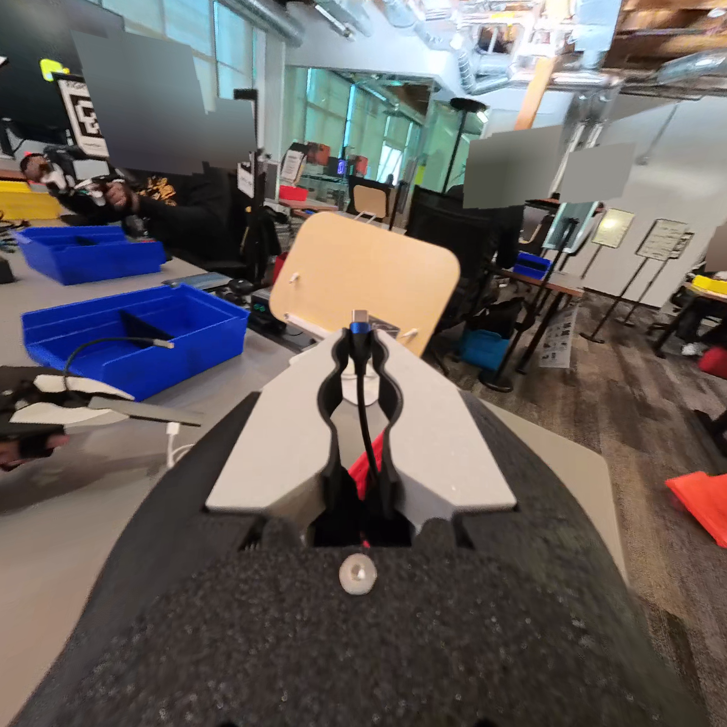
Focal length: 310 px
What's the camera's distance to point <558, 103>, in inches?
Roughly 177.3 inches from the viewpoint.
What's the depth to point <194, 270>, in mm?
About 1092 millimeters.
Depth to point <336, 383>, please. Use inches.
About 4.0 inches from the camera.
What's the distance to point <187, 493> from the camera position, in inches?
Roughly 2.6 inches.
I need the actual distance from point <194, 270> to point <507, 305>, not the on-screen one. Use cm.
I get 192.9 centimeters.
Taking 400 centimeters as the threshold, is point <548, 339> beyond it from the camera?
No.
